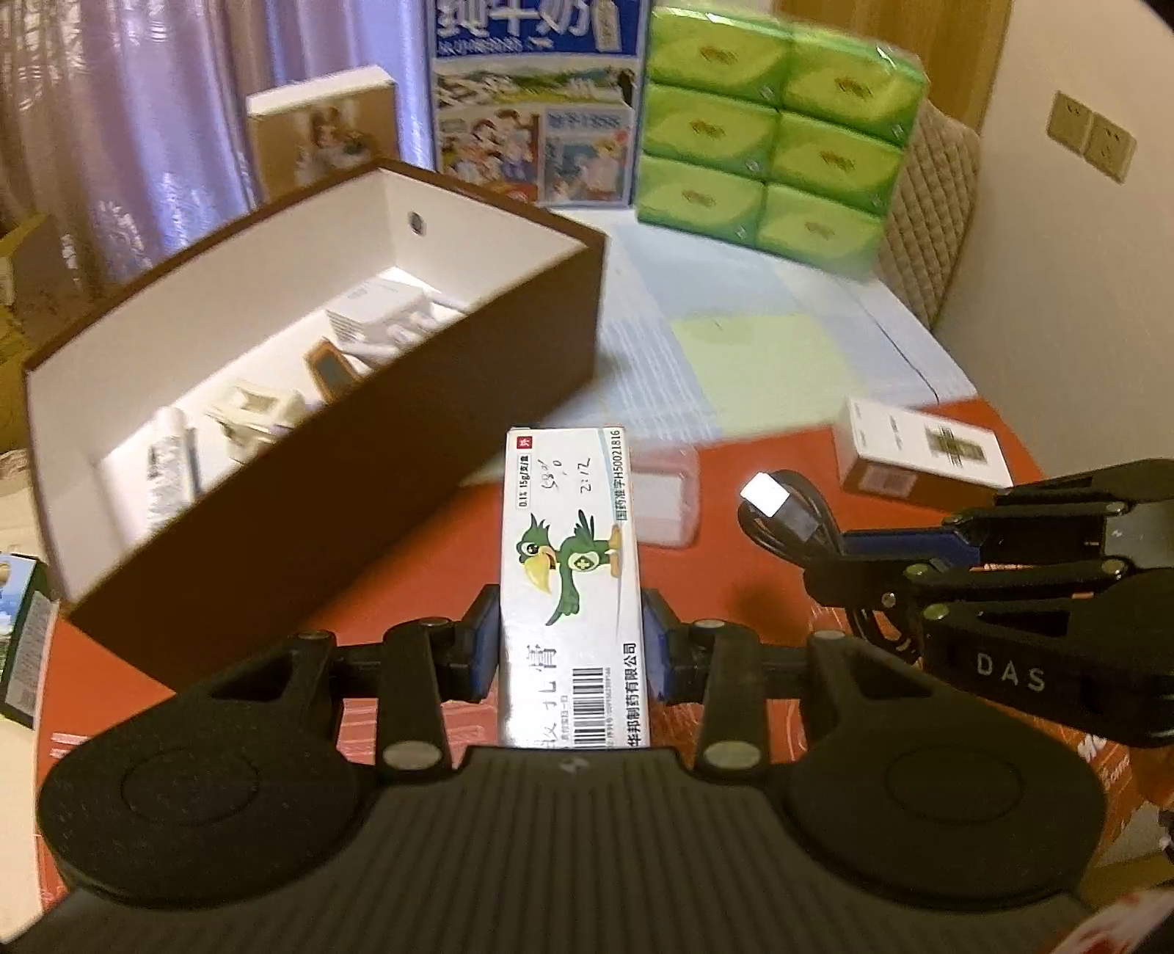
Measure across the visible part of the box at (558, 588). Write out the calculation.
True span ~ 3.7 cm
Edge pixels: (501, 589), (639, 587)
Span in pixels = sqrt((639 - 501)**2 + (589 - 587)**2) = 138 px
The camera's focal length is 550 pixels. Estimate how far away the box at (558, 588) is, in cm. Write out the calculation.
Distance from the camera = focal length * true span / span in pixels = 550 * 3.7 / 138 = 14.7 cm
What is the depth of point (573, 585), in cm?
14.4
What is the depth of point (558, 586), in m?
0.144
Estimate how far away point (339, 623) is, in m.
0.268
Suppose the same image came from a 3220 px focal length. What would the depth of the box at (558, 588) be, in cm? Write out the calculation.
Distance from the camera = focal length * true span / span in pixels = 3220 * 3.7 / 138 = 86.3 cm
